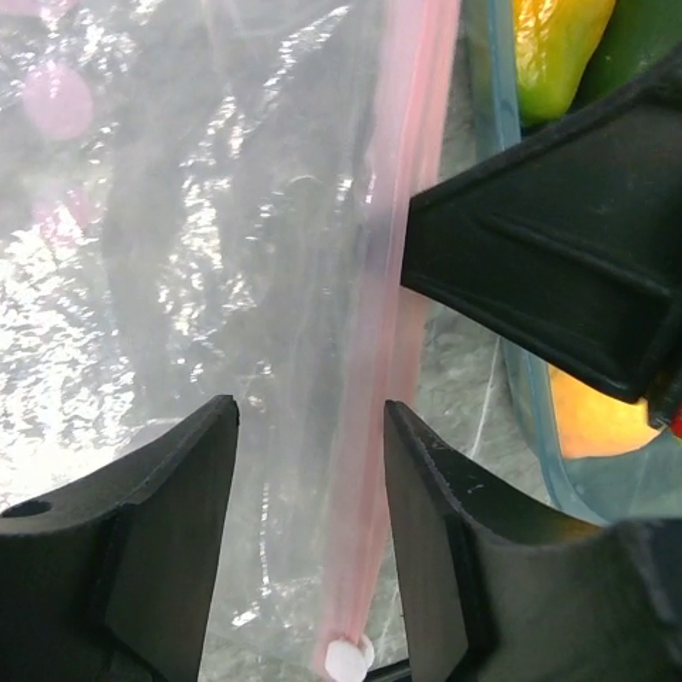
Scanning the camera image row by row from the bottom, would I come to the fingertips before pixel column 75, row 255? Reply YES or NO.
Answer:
YES
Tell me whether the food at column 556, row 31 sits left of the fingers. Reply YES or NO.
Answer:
NO
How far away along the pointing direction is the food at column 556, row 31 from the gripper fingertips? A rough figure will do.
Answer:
about 18 centimetres
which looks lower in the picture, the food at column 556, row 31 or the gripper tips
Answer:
the gripper tips
